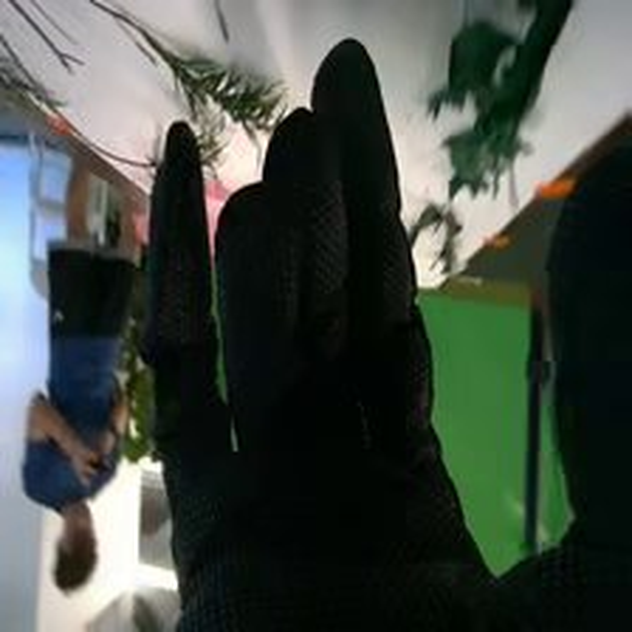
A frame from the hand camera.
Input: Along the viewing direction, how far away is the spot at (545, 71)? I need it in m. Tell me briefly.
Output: The spot at (545, 71) lies at roughly 0.123 metres from the camera.
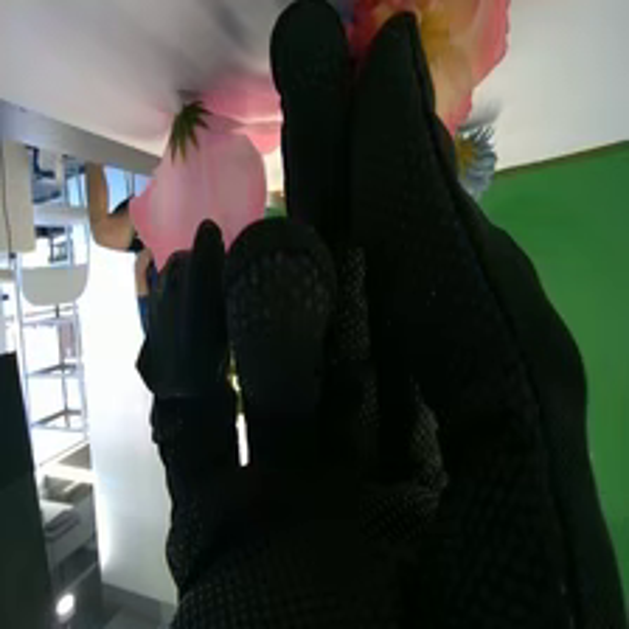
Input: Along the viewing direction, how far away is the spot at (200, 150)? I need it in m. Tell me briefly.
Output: The spot at (200, 150) lies at roughly 0.108 metres from the camera.
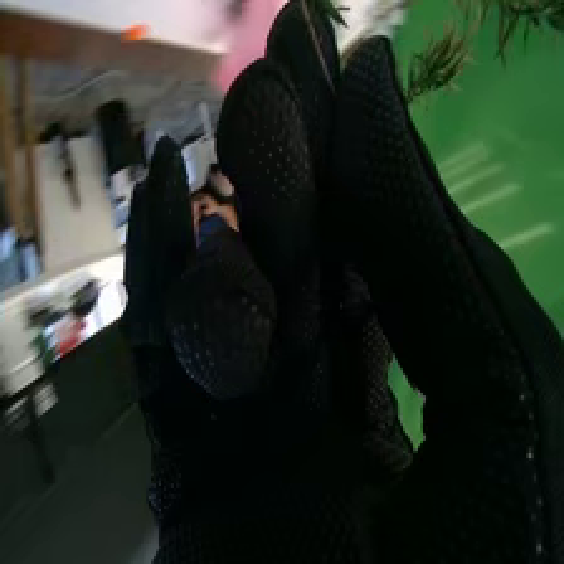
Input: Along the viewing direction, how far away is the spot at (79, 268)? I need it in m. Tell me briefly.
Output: The spot at (79, 268) lies at roughly 0.633 metres from the camera.
